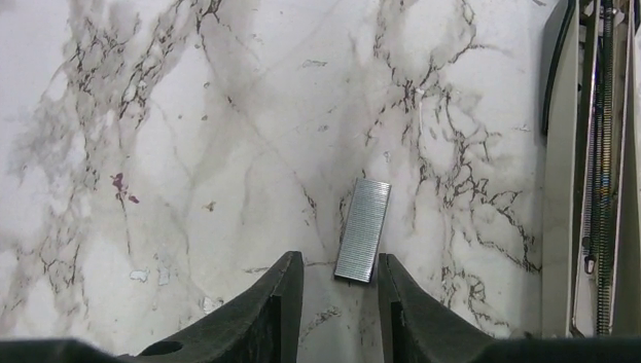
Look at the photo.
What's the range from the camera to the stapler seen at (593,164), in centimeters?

13.9 centimeters

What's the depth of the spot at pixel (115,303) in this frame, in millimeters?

153 millimeters

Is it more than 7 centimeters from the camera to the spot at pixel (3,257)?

Yes

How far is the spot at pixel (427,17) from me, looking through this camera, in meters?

0.191 meters

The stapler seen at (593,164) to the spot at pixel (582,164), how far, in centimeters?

0.3 centimeters

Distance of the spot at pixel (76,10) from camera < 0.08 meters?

No

